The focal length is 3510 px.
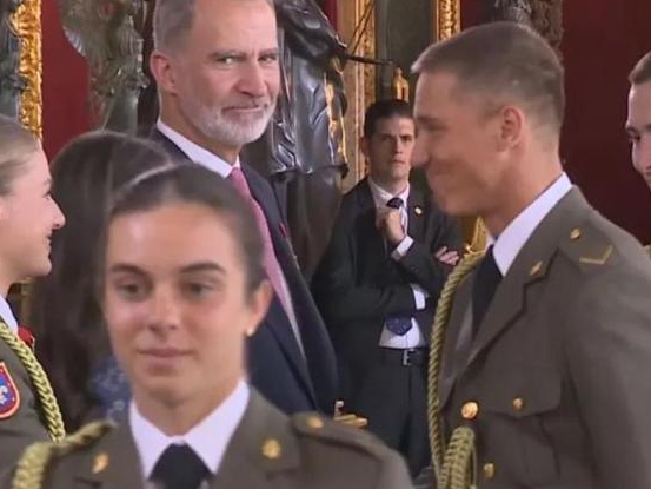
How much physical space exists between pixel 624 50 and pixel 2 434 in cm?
1190

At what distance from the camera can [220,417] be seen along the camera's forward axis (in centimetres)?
346

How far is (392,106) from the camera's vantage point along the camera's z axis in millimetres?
11854

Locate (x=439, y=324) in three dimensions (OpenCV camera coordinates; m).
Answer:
(0.17, 0.12, 5.31)

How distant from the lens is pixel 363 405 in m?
11.1

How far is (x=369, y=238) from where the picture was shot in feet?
37.2

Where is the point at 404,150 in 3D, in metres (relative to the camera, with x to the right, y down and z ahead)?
(0.26, -0.31, 11.62)

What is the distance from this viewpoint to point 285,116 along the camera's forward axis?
11.7 metres

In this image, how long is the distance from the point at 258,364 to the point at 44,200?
0.53 m

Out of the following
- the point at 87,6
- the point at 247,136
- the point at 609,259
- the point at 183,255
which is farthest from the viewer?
the point at 87,6

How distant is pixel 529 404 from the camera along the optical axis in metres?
4.56

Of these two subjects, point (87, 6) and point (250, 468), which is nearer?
point (250, 468)

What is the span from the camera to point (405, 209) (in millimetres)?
11526

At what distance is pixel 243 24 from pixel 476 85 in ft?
3.56

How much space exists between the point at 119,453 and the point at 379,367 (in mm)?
7601

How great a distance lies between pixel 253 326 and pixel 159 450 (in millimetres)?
200

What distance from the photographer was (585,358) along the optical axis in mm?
4409

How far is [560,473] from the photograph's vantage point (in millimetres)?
4569

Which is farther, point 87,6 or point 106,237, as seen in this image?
point 87,6

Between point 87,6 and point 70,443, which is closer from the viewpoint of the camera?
point 70,443

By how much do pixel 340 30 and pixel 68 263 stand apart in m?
9.21

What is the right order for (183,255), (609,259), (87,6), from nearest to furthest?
(183,255), (609,259), (87,6)

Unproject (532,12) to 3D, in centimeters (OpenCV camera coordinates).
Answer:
(89, -100, 1513)
